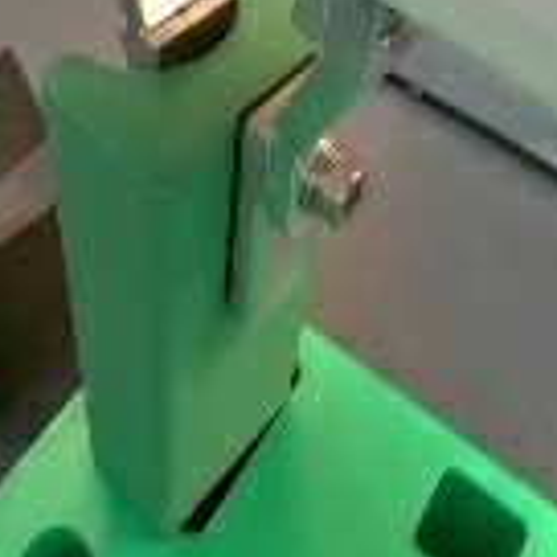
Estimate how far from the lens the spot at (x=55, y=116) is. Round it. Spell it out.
thirteen centimetres
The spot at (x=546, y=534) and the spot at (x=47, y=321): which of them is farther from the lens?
the spot at (x=47, y=321)
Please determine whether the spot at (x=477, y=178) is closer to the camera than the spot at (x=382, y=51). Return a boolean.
false
